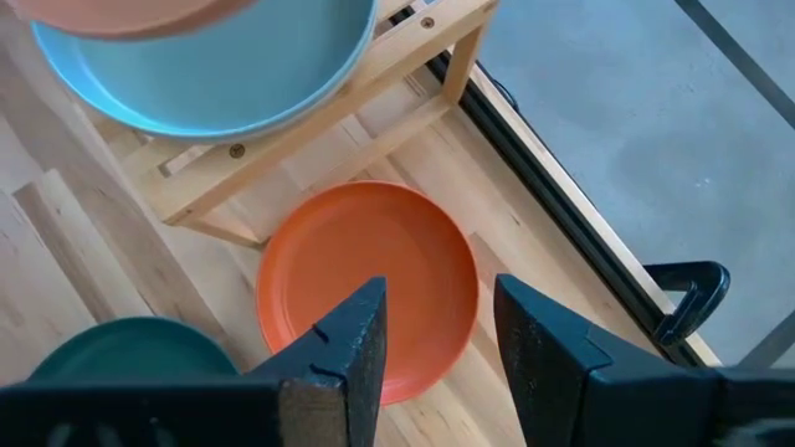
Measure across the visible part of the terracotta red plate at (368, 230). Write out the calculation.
Physical span ≈ 19.6 cm
Edge pixels: (273, 236), (470, 332)
Span in pixels = √((470 - 273)² + (332 - 236)²) = 219 px
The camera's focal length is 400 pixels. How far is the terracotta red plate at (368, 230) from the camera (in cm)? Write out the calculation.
Distance from the camera = focal length × physical span / span in pixels = 400 × 19.6 / 219 = 35.8 cm
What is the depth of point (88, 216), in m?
0.384
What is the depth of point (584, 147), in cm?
133.1
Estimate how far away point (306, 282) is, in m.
0.374
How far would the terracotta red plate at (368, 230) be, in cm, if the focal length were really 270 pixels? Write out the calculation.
Distance from the camera = focal length × physical span / span in pixels = 270 × 19.6 / 219 = 24.2 cm
